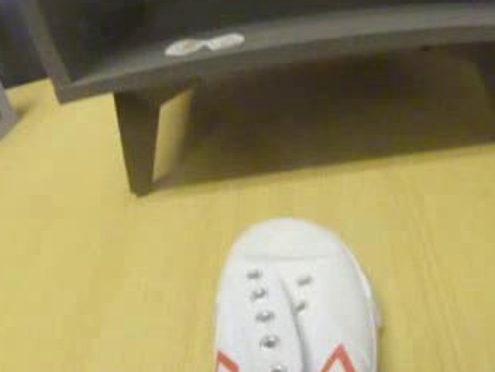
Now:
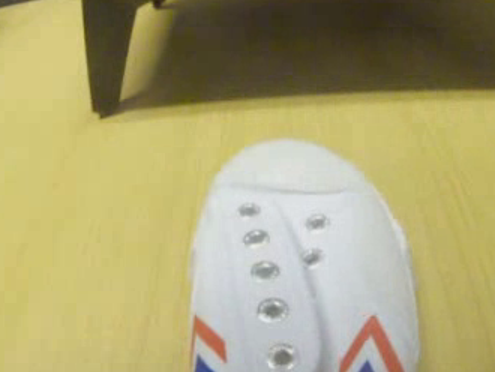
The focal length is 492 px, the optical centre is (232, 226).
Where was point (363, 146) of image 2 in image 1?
[351, 210]
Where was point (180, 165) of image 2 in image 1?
[204, 237]
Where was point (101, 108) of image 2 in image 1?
[137, 190]
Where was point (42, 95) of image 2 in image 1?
[84, 174]
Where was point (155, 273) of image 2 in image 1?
[190, 322]
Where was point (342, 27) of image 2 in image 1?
[337, 98]
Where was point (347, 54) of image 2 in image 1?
[340, 125]
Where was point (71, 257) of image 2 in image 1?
[125, 311]
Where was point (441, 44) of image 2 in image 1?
[423, 106]
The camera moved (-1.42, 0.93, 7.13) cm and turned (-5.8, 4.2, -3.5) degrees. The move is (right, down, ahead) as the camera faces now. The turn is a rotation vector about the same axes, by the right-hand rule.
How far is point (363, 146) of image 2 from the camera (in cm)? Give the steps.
Same point in image 1: (351, 210)
Lens distortion: too large to triangulate
Depth ≈ 27.0 cm
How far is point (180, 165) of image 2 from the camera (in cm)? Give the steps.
Same point in image 1: (204, 237)
Lens distortion: too large to triangulate
Depth ≈ 27.7 cm
